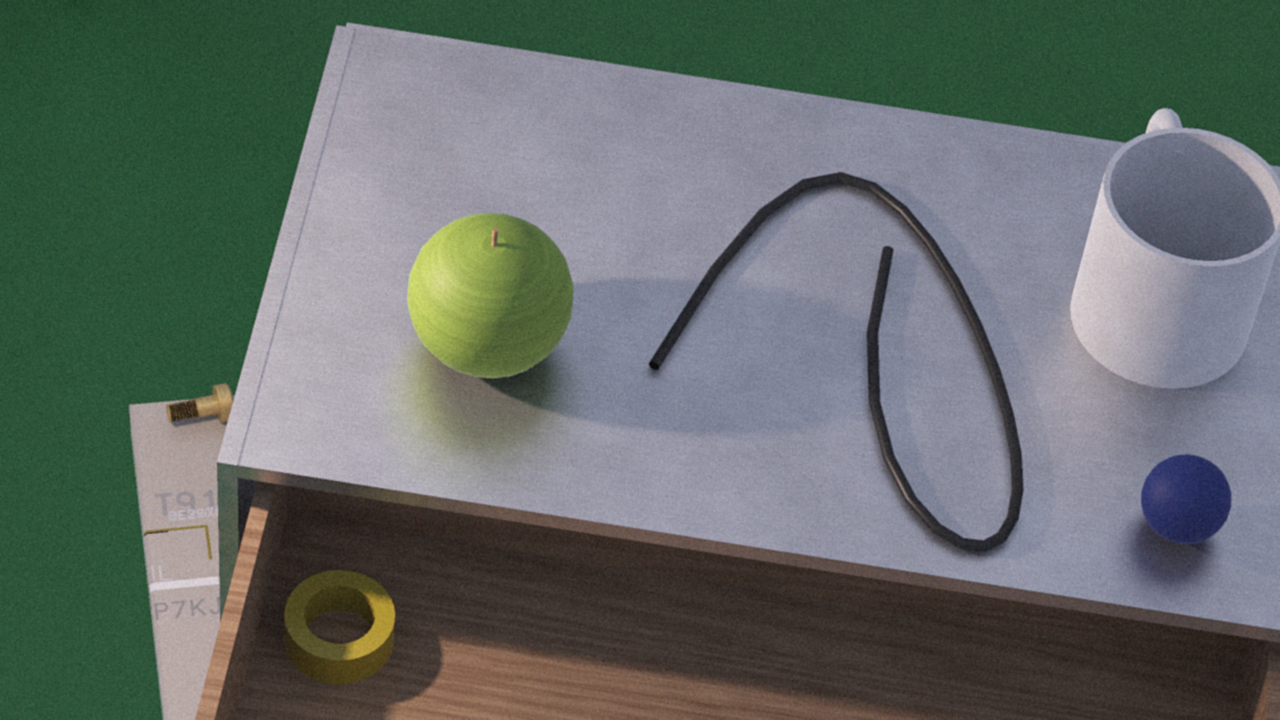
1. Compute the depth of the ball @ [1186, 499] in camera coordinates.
1.56 meters
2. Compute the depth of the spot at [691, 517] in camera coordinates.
1.57 meters
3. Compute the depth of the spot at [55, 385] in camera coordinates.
3.12 meters
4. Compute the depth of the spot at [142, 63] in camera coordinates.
3.37 meters
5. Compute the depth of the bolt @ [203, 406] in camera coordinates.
2.12 meters
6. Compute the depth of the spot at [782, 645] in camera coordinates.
1.63 meters
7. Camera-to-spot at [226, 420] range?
2.13 meters
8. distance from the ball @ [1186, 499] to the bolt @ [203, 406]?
0.76 meters
